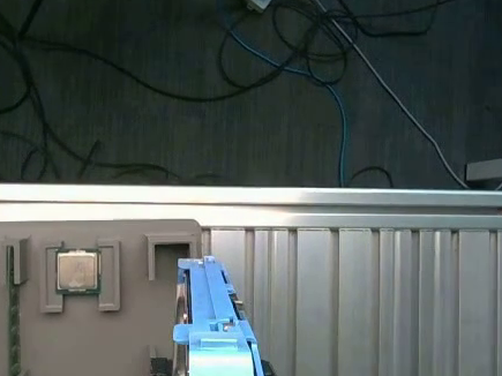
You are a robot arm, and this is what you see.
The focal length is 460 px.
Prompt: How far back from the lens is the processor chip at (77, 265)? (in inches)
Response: roughly 14.9 in

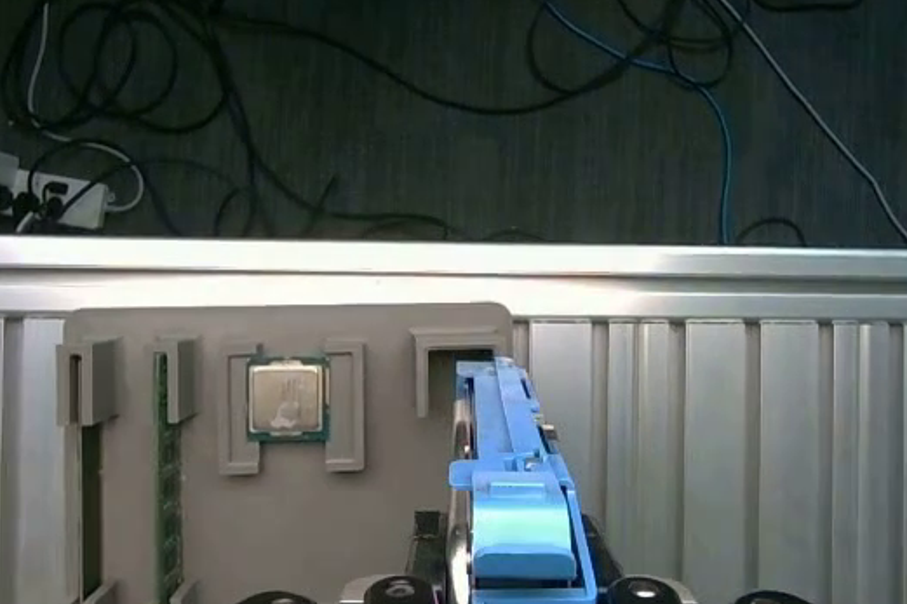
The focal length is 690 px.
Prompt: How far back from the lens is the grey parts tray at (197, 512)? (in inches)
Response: roughly 12.4 in

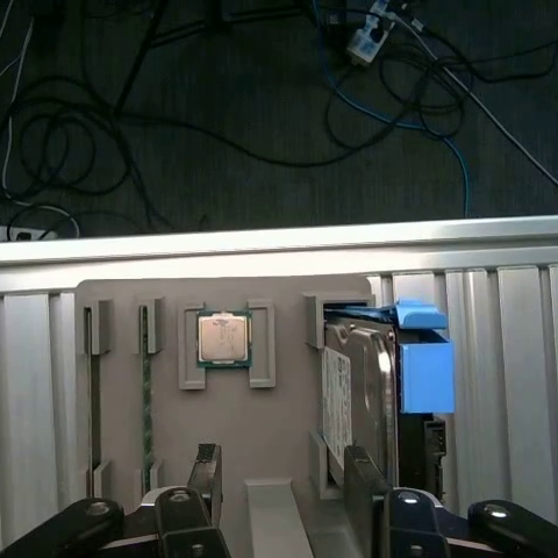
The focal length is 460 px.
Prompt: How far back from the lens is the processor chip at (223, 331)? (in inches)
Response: roughly 12.1 in

